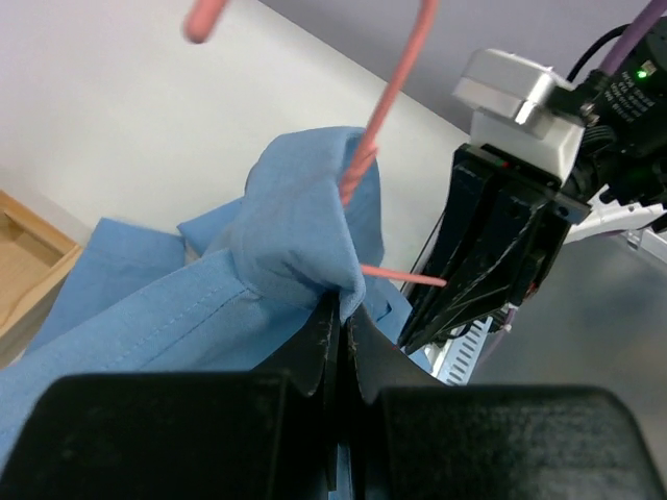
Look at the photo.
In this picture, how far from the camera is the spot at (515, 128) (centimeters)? 20.5cm
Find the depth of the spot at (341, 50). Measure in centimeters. 71.6cm
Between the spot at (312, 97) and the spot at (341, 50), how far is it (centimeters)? 14.4cm
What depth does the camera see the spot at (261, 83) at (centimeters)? 62.7cm
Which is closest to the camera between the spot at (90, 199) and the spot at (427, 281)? the spot at (427, 281)
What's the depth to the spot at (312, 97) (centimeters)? 63.9cm
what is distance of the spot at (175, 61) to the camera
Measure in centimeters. 60.4cm
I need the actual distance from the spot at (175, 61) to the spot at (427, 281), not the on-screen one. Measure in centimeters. 55.4cm
